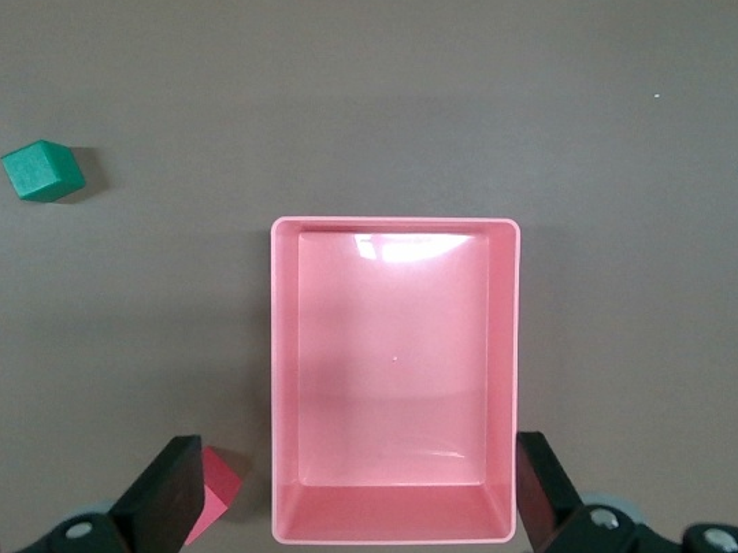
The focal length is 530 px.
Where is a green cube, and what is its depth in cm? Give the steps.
Position in the image: (43, 169)
Opposite edges: (31, 143), (55, 198)
Apparent size = √((55 - 31)² + (198 - 143)²) = 60 px
True size ≈ 6.2 cm
Distance from the camera = focal length × true size / apparent size = 530 × 6.2 / 60 = 54.8 cm
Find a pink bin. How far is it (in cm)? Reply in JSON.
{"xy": [396, 308], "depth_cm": 60.7}
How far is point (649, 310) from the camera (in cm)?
61.3
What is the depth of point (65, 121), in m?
0.596
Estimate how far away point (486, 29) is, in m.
0.602
